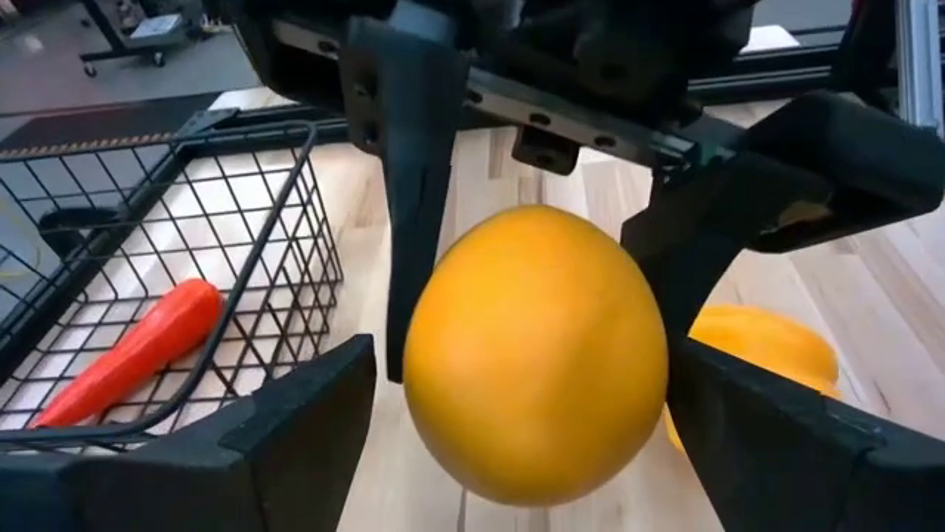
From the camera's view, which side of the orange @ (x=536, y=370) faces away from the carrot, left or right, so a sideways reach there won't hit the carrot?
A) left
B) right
B) right
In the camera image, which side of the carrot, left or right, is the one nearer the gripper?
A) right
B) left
A) right
